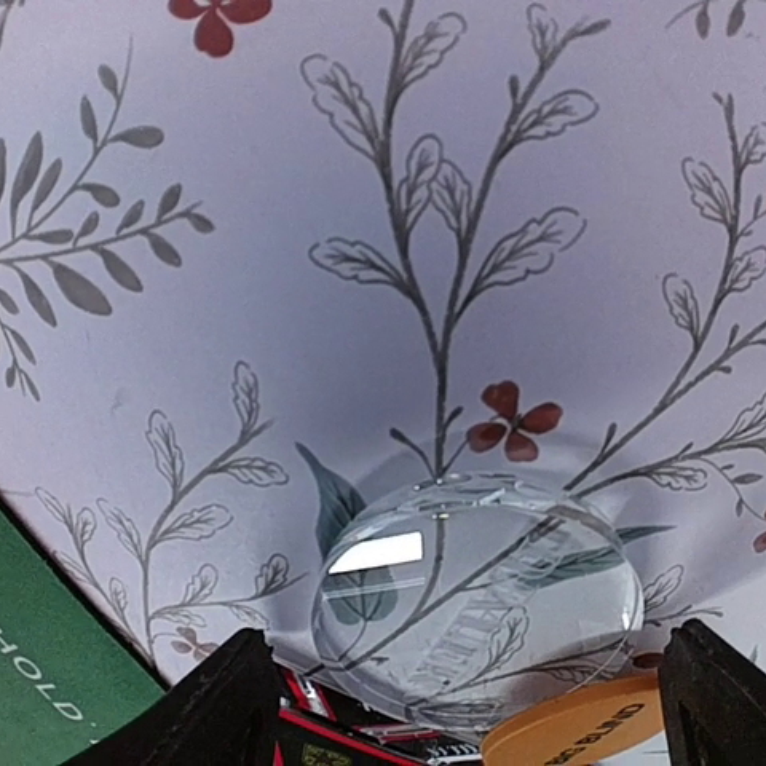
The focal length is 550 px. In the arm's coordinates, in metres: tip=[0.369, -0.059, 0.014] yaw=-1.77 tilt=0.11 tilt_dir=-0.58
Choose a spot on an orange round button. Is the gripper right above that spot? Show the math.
Orange round button: at (596, 722)
Spot straight below the gripper: (467, 634)
Offset right in the image ≈ 0.028 m
Offset up in the image ≈ -0.025 m
Image right, in the arm's axes = (cos(yaw), sin(yaw)) = (cos(-1.77), sin(-1.77)) = (-0.198, -0.980)
Image up, in the arm's axes = (-sin(yaw), cos(yaw)) = (0.980, -0.198)
Move = offset right × image right + offset up × image up = 0.028 × (-0.198, -0.980) + (-0.025) × (0.980, -0.198) = (-0.030, -0.022) m
Goal = tip + move = (0.369, -0.059) + (-0.030, -0.022) = (0.339, -0.081) m
Length of the move = √((-0.030)² + (-0.022)²) = 0.037 m
Lined up (within 0.02 m)? 0.037 ≥ 0.02, so no
